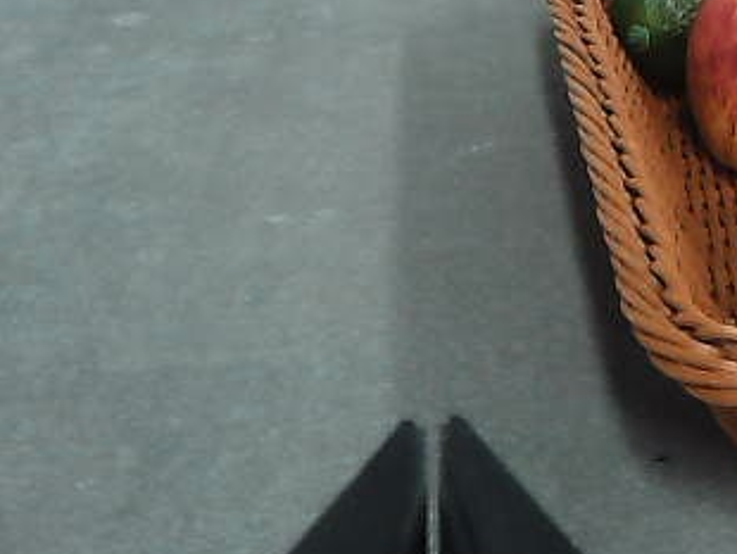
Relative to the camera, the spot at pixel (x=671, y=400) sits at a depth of 288 millimetres.
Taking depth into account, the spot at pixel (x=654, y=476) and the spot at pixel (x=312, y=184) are 176 millimetres apart.
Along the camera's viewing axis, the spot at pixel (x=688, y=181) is 349 millimetres out.
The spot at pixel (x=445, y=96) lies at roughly 437 millimetres from the camera.
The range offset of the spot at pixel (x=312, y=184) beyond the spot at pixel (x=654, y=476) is 125 millimetres.
